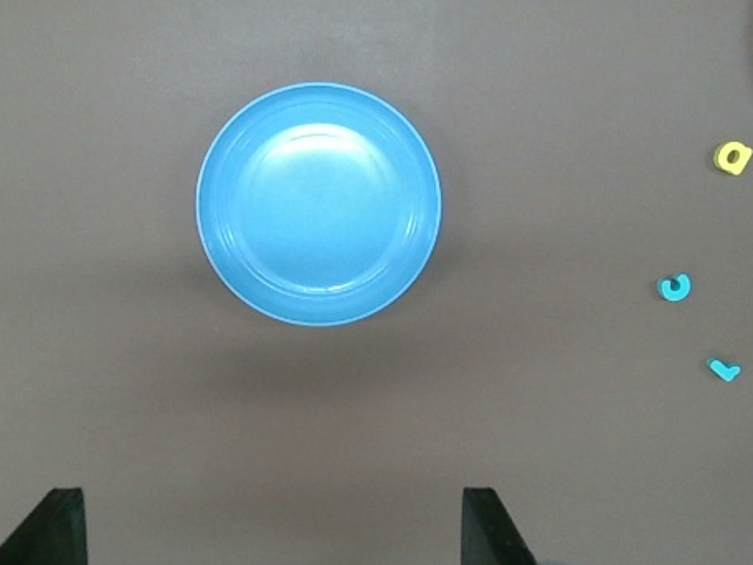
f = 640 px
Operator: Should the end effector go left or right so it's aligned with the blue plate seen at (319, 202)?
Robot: right
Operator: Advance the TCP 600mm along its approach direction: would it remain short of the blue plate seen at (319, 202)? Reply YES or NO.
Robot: NO.
